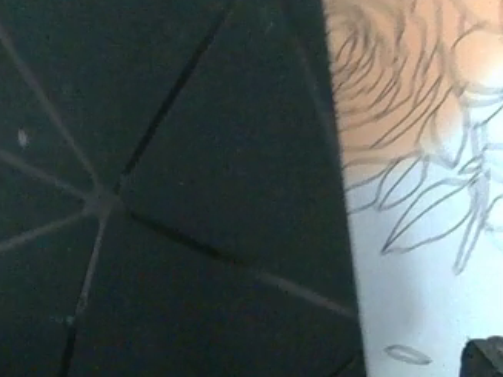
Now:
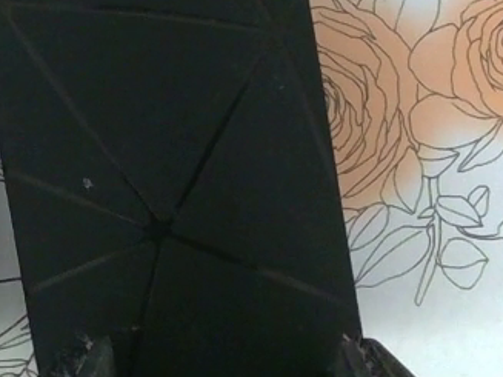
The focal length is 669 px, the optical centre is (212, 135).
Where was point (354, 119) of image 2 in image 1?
[386, 56]
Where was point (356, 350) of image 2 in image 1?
on the gripper
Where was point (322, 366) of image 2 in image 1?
moved
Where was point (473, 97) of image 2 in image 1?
out of view
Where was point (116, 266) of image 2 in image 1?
moved
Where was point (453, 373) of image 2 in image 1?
hidden
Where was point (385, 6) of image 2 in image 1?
out of view
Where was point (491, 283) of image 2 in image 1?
out of view
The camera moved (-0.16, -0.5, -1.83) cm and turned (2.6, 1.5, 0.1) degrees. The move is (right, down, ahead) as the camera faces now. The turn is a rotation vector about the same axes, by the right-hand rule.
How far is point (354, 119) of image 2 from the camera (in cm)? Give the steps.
Match in image 1: (386, 56)
Lens distortion: small
Corrected for the turn = (386, 56) rotated by (-2.6, -1.5, -0.1) degrees = (367, 87)
Disparity in y = 87 - 119 = -32 px
Pixels from centre = 87 - 135 = -48 px
Depth = (focal length · move down - pixels from centre · move ahead) / disparity = (669 · (-0.5) - (-48) · (-1.83)) / (-32) = (-334.5 - 87.84) / (-32) = -422.34 / (-32) = 13.2 cm
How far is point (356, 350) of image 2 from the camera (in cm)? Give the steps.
Match in image 1: it moves with the camera, so can't triangulate
Depth by eye ≈ 8.6 cm
